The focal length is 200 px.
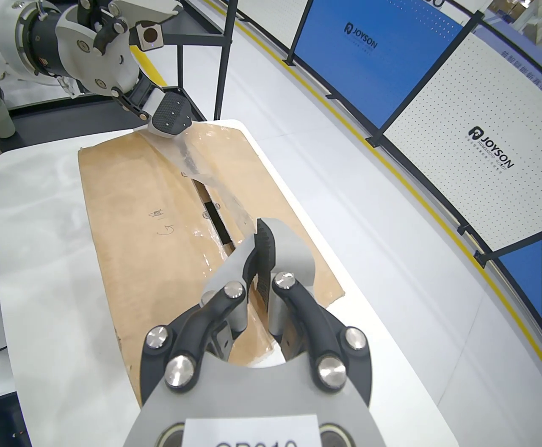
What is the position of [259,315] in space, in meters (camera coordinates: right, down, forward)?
(-0.003, 0.097, 0.207)

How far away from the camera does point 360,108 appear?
79.04 inches

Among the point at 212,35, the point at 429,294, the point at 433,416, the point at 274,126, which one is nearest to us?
the point at 433,416

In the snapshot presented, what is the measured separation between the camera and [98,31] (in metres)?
0.162

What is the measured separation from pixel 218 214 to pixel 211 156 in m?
0.103

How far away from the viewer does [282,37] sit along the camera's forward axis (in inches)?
89.13

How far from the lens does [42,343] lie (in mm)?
266

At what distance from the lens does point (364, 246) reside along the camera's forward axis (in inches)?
52.53

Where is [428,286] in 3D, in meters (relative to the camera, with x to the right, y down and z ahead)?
(1.118, 0.446, 1.321)

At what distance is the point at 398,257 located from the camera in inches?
53.98

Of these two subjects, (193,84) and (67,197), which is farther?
(193,84)

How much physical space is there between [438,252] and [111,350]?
6.558 feet

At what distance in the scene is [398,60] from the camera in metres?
1.586

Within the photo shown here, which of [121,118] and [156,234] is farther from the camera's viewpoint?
[121,118]

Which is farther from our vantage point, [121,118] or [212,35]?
[121,118]

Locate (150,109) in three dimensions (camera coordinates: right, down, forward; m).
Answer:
(-0.130, -0.128, 0.233)

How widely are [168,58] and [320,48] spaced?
4.888ft

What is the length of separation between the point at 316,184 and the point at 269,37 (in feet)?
7.220

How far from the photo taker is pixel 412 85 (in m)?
1.599

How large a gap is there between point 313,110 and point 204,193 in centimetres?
211.6

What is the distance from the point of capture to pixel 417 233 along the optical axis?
1.547 metres

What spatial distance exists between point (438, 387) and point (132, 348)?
1.566 metres

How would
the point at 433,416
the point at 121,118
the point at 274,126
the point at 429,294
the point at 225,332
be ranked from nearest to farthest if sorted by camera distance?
the point at 225,332 → the point at 433,416 → the point at 121,118 → the point at 429,294 → the point at 274,126
